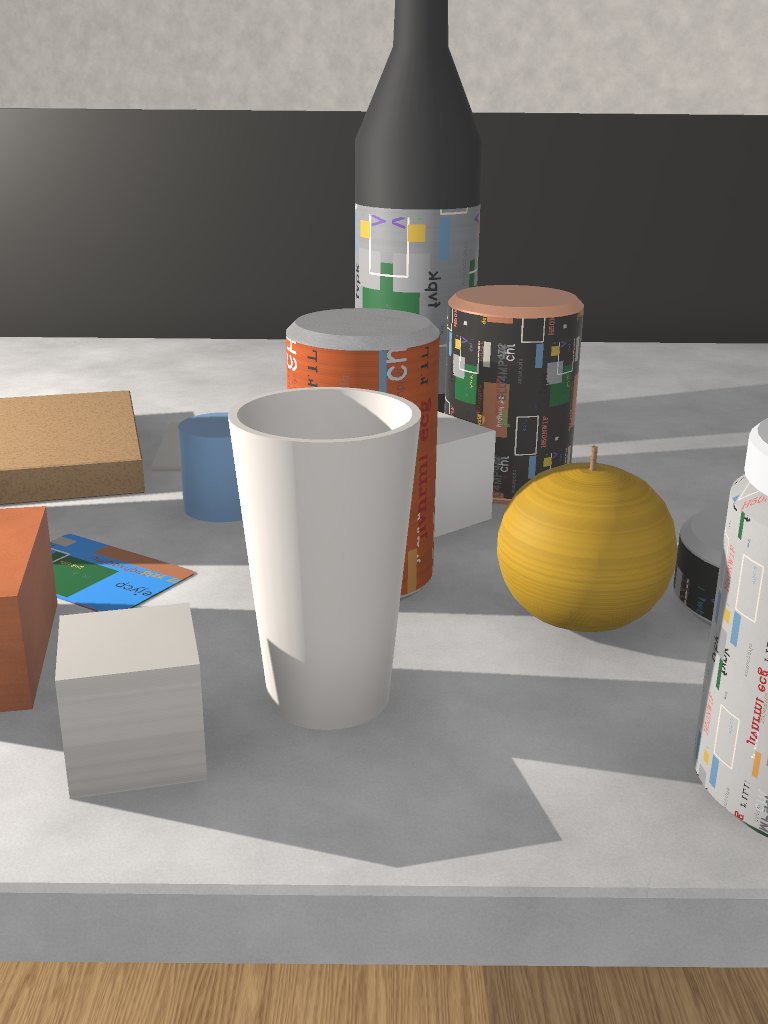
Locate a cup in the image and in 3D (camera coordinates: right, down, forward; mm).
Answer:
(326, 543), at (-19, 10, 345)

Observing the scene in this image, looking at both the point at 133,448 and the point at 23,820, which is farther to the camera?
the point at 133,448

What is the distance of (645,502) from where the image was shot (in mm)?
422

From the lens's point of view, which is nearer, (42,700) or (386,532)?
(386,532)

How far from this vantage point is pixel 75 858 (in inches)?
12.42

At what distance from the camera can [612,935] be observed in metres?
0.310

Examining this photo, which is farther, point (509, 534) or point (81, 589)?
point (81, 589)

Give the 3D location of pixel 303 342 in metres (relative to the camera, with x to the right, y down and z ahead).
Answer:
(-0.033, -0.070, 0.432)

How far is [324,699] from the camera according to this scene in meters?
0.373

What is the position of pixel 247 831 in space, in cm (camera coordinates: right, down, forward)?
(-4.3, 9.9, 32.8)

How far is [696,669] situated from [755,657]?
116mm

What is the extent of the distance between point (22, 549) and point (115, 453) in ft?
0.637

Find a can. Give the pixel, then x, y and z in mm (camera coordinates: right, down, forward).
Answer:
(516,375), at (70, -72, 555)

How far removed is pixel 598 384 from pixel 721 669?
527mm

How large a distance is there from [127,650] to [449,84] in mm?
403

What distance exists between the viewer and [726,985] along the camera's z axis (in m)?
1.194

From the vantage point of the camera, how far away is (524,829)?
33.0 centimetres

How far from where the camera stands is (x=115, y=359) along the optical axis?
2.913ft

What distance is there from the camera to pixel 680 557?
18.38 inches
